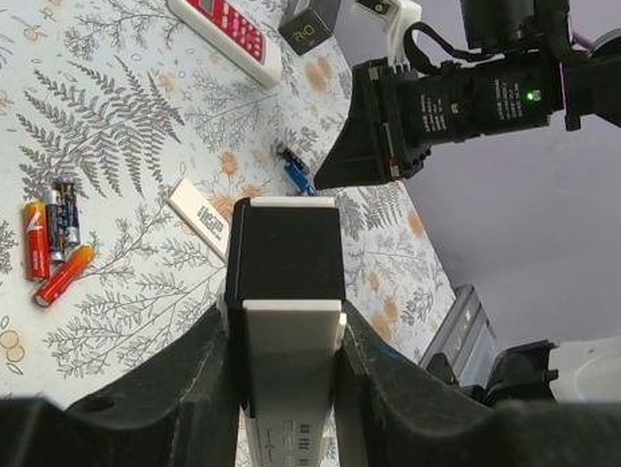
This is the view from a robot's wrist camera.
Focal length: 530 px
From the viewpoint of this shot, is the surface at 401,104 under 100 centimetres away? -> Yes
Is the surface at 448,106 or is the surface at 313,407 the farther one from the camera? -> The surface at 448,106
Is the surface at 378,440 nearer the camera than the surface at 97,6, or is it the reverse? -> The surface at 378,440
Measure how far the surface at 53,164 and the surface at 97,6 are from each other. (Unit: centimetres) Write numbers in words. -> Fifteen centimetres
